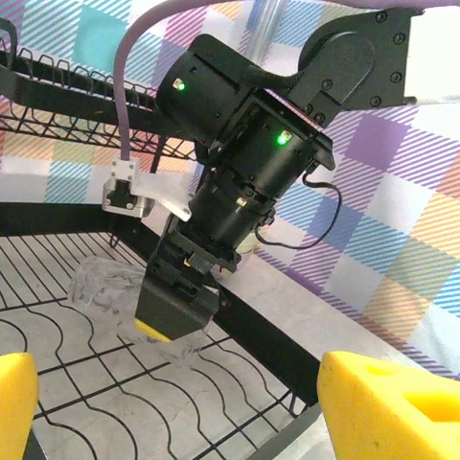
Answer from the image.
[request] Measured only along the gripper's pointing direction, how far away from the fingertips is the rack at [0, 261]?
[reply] Around 33.5 centimeters to go.
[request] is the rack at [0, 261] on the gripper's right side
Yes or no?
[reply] no
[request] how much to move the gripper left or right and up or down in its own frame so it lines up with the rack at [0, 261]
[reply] You'd move 21.6 centimeters left and 16.5 centimeters down.
